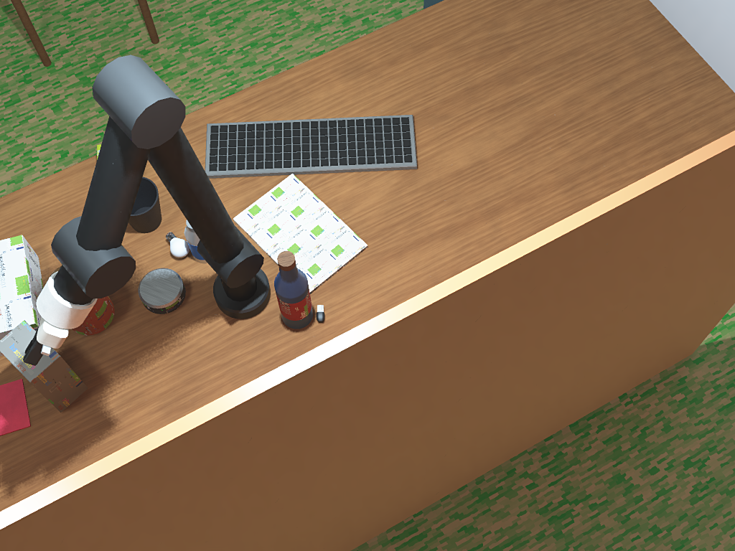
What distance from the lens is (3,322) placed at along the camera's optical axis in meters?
1.641

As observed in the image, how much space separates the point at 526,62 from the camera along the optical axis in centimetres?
200.1

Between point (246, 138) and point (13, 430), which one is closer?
point (13, 430)

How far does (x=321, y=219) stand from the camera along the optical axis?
182.1cm

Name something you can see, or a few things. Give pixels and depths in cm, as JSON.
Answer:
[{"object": "box", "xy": [47, 371], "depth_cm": 153.2}, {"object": "bulb", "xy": [177, 245], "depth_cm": 176.8}]

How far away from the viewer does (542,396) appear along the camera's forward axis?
208.1 cm

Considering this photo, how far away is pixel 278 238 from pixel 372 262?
0.633ft

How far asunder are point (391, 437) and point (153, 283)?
53.4 cm

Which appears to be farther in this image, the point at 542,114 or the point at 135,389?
the point at 542,114

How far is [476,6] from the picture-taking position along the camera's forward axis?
2073 millimetres

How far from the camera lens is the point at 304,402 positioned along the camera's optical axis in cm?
128.8

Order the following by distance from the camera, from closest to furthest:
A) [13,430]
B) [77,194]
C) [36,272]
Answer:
[13,430] < [36,272] < [77,194]

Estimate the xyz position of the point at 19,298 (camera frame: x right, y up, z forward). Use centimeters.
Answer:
(-63.1, -4.2, 166.1)

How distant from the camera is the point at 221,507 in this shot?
1499mm

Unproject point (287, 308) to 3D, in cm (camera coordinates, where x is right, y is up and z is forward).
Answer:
(-14.4, -5.9, 164.5)

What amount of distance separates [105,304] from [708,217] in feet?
3.561

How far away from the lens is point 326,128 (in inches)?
75.34

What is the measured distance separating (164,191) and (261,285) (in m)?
0.318
